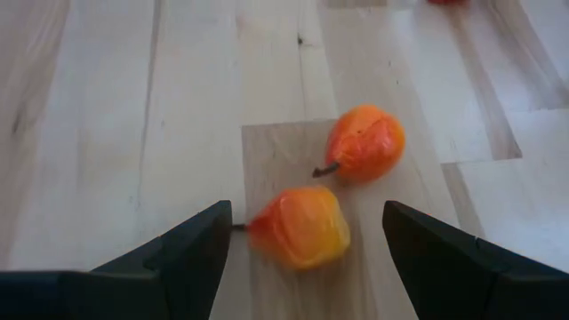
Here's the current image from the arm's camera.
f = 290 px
### Ignore everything else; how wide is the small orange fruit located at <366, 138>? In inches, please. No need to be exact.
1 in

### How far is the small orange fruit located at <366, 138> from where the picture was taken?
1) 4 in 2) 6 in
1

